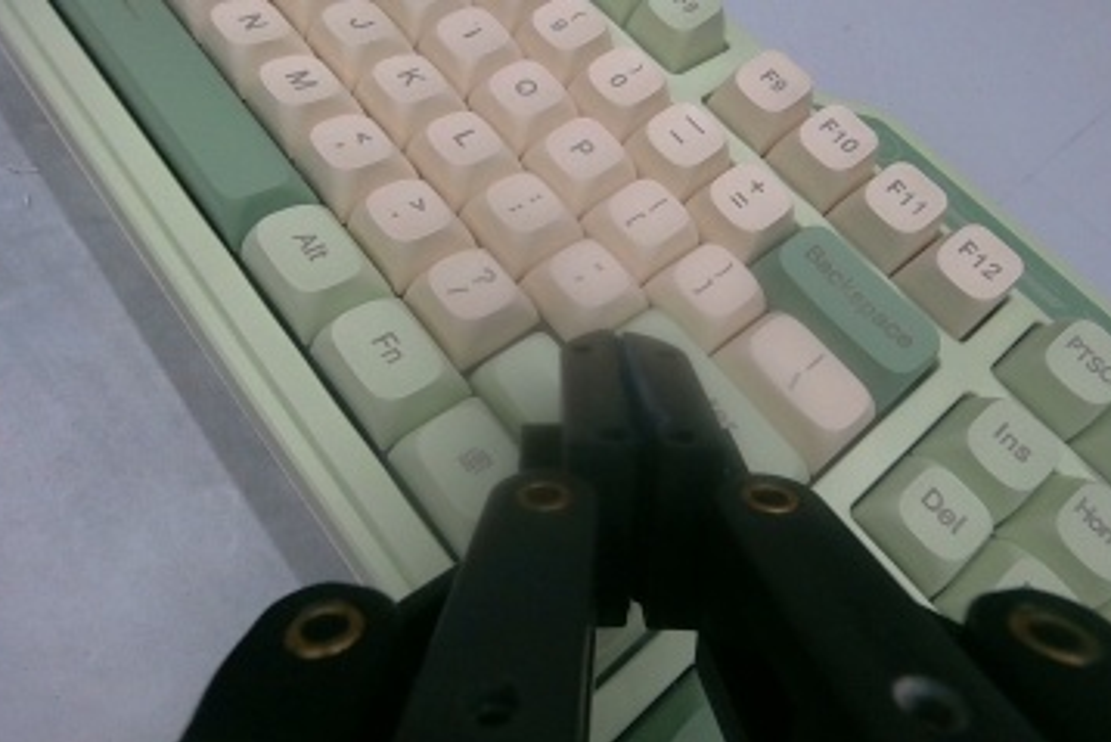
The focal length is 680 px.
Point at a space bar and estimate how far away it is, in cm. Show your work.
Pixel: (224, 159)
Endpoints: (145, 130), (219, 74)
Size in the image = √((219 − 145)² + (130 − 74)²) = 93 px
Physical size ≈ 1.7 cm
Distance = focal length × physical size / size in the image = 680 × 1.7 / 93 = 12.4 cm
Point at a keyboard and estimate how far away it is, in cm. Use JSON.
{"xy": [426, 184], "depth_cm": 12.5}
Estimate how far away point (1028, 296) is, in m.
0.140
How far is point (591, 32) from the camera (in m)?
0.146
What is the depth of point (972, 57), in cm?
24.1
